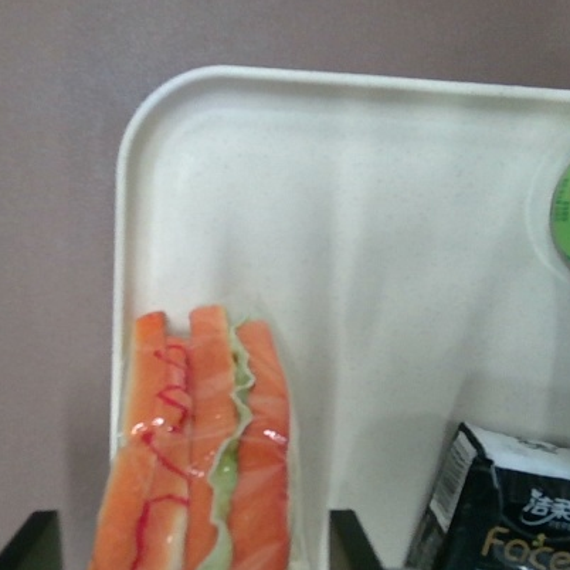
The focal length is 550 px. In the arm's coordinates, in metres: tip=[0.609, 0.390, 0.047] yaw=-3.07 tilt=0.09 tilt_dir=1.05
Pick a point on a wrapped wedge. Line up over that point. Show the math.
Wrapped wedge: at (190, 562)
Spot straight below the gripper: (198, 523)
Offset right in the picture ≈ 0.003 m
Offset up in the picture ≈ 0.010 m (measured in the arm's xy plane; from this camera angle, the point appears below the landing spot)
Picture right, in the arm's axes = (cos(yaw), sin(yaw)) = (cos(-3.07), sin(-3.07)) = (-0.997, -0.072)
Picture up, in the arm's axes = (-sin(yaw), cos(yaw)) = (0.072, -0.997)
Move = offset right × picture right + offset up × picture up = 0.003 × (-0.997, -0.072) + 0.010 × (0.072, -0.997) = (-0.002, -0.010) m
Goal = tip + move = (0.609, 0.390) + (-0.002, -0.010) = (0.607, 0.380) m
Distance to move = √((-0.002)² + (-0.010)²) = 0.010 m
Lined up before the move (within 0.02 m)? 0.010 < 0.02, so yes
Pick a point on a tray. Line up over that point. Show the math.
Tray: at (367, 206)
Spot straight below the gripper: (198, 523)
Offset right in the picture ≈ 0.055 m
Offset up in the picture ≈ 0.087 m
Picture right, in the arm's axes = (cos(yaw), sin(yaw)) = (cos(-3.07), sin(-3.07)) = (-0.997, -0.072)
Picture up, in the arm's axes = (-sin(yaw), cos(yaw)) = (0.072, -0.997)
Move = offset right × picture right + offset up × picture up = 0.055 × (-0.997, -0.072) + 0.087 × (0.072, -0.997) = (-0.049, -0.091) m
Goal = tip + move = (0.609, 0.390) + (-0.049, -0.091) = (0.560, 0.299) m
Distance to move = √((-0.049)² + (-0.091)²) = 0.103 m
Lined up before the move (within 0.02 m)? 0.103 ≥ 0.02, so no
